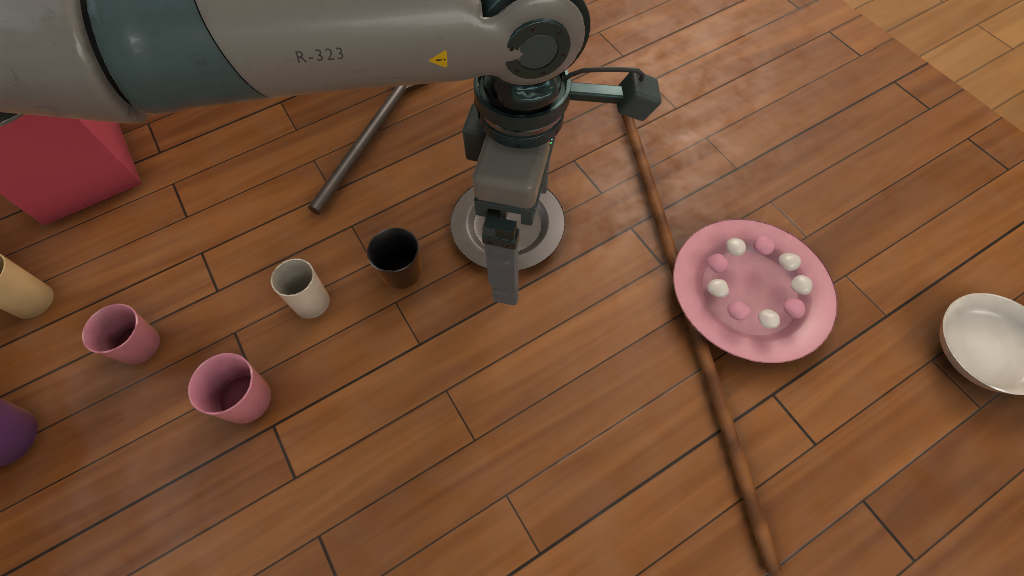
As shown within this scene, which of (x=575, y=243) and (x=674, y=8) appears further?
(x=674, y=8)

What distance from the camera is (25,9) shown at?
10.49 inches

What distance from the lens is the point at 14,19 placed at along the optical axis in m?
0.267

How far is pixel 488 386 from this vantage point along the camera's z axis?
585mm

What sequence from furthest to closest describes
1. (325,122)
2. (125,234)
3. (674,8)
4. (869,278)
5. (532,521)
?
(674,8) → (325,122) → (125,234) → (869,278) → (532,521)

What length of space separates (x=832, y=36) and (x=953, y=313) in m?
0.449

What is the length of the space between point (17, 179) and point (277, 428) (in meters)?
0.413

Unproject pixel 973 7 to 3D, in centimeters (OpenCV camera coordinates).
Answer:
(69.0, -41.9, 83.9)

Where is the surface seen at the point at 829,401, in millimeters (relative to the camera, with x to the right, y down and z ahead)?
(323, 115, 572)

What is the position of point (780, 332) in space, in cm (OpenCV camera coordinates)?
(28.5, 4.7, 59.7)

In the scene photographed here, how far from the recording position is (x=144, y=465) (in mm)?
553

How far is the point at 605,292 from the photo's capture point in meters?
0.632

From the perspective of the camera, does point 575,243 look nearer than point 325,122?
Yes

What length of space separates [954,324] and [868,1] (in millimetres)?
539

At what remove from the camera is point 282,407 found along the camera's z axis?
578mm

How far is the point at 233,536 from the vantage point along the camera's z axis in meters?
0.523

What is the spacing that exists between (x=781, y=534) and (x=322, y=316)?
50.9cm

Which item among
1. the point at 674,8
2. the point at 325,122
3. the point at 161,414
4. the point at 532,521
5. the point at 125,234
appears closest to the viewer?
the point at 532,521

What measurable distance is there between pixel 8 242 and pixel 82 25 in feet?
1.862

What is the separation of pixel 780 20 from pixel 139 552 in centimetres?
102.9

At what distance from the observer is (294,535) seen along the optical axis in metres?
0.522

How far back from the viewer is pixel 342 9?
0.296 m

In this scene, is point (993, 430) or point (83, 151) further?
point (83, 151)
